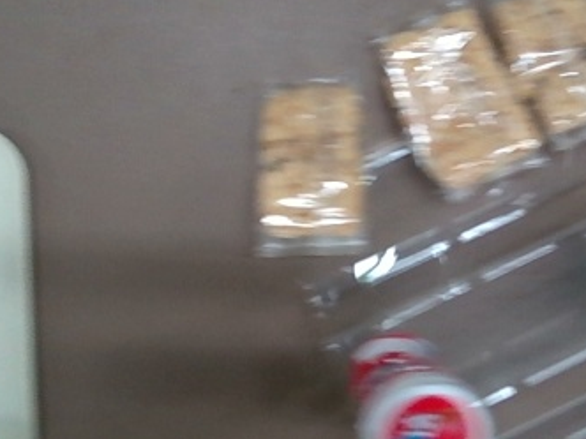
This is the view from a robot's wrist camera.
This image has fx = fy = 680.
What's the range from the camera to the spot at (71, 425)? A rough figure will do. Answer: about 47 centimetres
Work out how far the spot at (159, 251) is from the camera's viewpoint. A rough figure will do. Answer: about 46 centimetres
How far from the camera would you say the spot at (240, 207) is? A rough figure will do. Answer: about 46 centimetres
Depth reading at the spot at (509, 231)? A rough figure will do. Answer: about 47 centimetres
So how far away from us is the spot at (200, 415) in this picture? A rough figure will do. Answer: about 48 centimetres
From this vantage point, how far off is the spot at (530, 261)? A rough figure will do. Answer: about 47 centimetres
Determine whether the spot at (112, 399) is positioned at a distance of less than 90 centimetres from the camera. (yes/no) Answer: yes
